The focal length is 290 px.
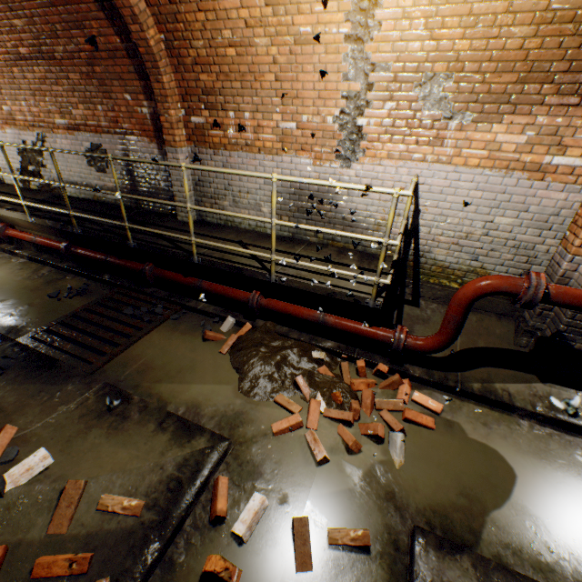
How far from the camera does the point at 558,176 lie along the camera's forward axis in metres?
3.34

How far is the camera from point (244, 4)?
11.2 feet

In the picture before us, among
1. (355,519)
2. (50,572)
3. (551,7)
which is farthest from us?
(551,7)

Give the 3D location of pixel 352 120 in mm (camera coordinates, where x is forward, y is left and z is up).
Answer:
(3857, -814, 2260)

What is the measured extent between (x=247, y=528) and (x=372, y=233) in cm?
386

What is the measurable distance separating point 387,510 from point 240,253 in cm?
349

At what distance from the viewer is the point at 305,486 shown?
2.55 m

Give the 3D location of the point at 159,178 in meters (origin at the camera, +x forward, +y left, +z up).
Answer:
(5.60, 2.53, 2.16)

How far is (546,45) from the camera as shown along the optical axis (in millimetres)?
2807

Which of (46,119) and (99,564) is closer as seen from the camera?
(99,564)

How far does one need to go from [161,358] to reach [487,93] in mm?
4958

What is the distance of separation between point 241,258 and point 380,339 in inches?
87.4

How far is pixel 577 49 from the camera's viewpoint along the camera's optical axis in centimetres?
275

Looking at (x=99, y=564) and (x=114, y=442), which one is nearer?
(x=99, y=564)

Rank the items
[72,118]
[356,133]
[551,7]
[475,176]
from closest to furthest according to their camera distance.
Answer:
[551,7]
[475,176]
[356,133]
[72,118]

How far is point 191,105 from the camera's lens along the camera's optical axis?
15.1ft

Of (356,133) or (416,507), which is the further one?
(356,133)

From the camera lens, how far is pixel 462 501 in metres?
2.51

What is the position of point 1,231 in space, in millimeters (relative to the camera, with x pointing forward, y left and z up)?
(6031, 6003, 1235)

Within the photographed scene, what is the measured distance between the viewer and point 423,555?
208 cm

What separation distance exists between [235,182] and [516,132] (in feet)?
12.7

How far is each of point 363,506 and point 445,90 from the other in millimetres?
4348

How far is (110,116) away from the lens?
5348 mm
